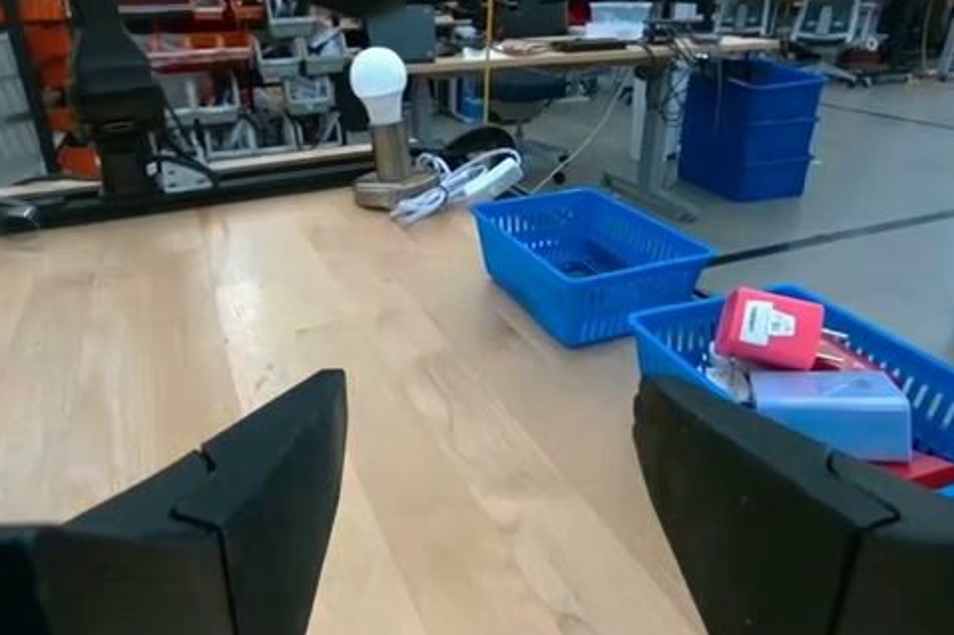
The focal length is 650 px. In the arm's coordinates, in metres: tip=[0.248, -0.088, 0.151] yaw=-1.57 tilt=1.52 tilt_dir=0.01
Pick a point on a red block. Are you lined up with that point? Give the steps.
Red block: at (937, 472)
Spot straight below the gripper: below the picture
Offset right in the picture ≈ 0.190 m
Offset up in the picture ≈ 0.112 m
Picture right, in the arm's axes = (cos(yaw), sin(yaw)) = (cos(-1.57), sin(-1.57)) = (0.001, -1.000)
Picture up, in the arm's axes = (-sin(yaw), cos(yaw)) = (1.000, 0.001)
Move = offset right × picture right + offset up × picture up = 0.190 × (0.001, -1.000) + 0.112 × (1.000, 0.001) = (0.112, -0.190) m
Goal = tip + move = (0.248, -0.088) + (0.112, -0.190) = (0.360, -0.278) m
Length of the move = √(0.112² + (-0.190)²) = 0.221 m
Lined up (within 0.02 m)? 0.221 ≥ 0.02, so no
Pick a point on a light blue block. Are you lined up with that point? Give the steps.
Light blue block: at (845, 409)
Spot straight below the gripper: below the picture
Offset right in the picture ≈ 0.158 m
Offset up in the picture ≈ 0.127 m
Picture right, in the arm's axes = (cos(yaw), sin(yaw)) = (cos(-1.57), sin(-1.57)) = (0.001, -1.000)
Picture up, in the arm's axes = (-sin(yaw), cos(yaw)) = (1.000, 0.001)
Move = offset right × picture right + offset up × picture up = 0.158 × (0.001, -1.000) + 0.127 × (1.000, 0.001) = (0.127, -0.158) m
Goal = tip + move = (0.248, -0.088) + (0.127, -0.158) = (0.375, -0.246) m
Length of the move = √(0.127² + (-0.158)²) = 0.203 m
Lined up (within 0.02 m)? 0.203 ≥ 0.02, so no
